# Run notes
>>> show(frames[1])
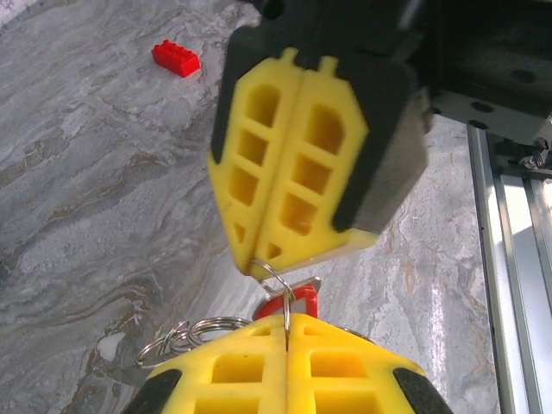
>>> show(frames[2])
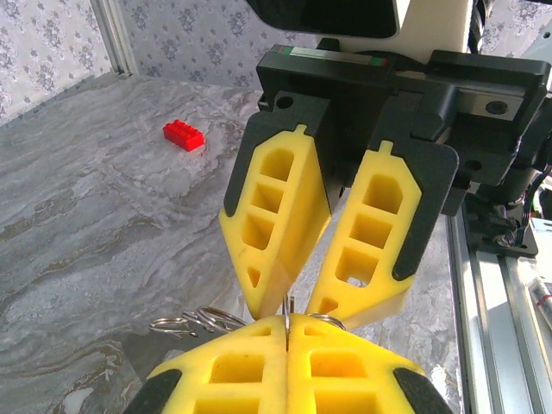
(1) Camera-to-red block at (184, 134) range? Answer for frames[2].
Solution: 515 millimetres.
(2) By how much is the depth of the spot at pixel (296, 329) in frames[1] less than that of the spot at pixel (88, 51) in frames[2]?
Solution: 655 millimetres.
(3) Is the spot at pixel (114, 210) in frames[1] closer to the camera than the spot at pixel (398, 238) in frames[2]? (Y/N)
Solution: N.
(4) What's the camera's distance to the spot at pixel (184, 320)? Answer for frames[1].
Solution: 275 millimetres.
